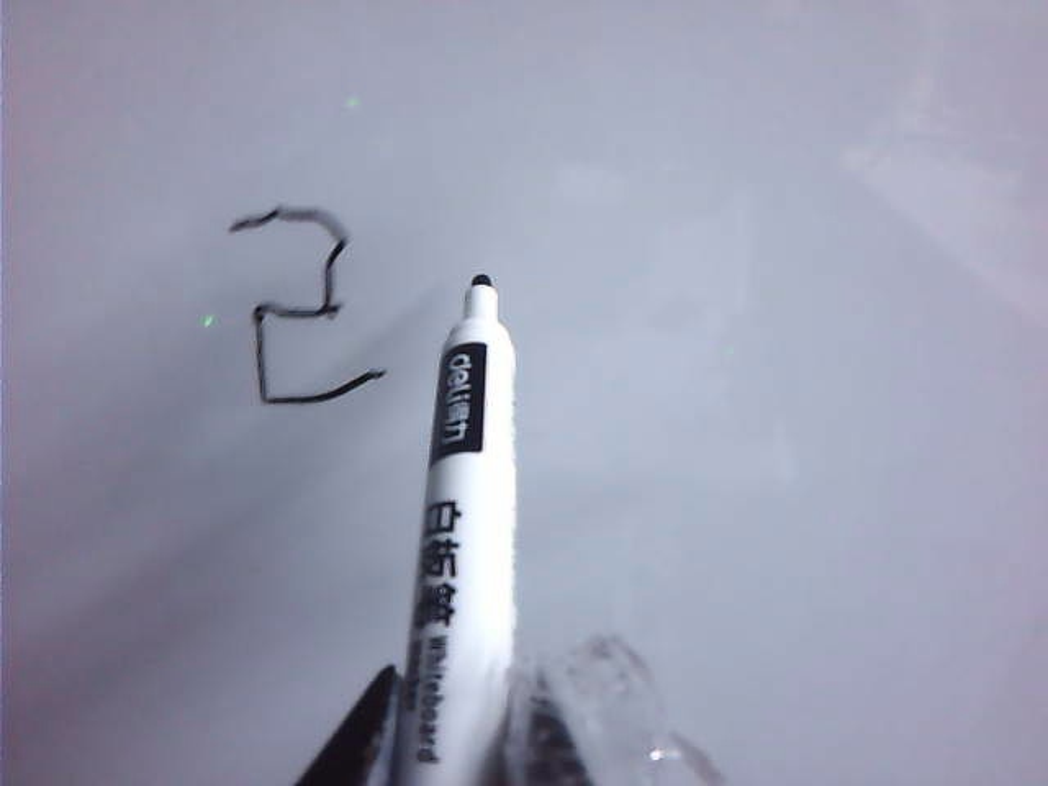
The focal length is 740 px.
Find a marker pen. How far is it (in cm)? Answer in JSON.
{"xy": [462, 524], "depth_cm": 11.2}
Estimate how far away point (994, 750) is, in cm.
28.7
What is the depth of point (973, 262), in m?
0.196
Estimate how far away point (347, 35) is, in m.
0.186
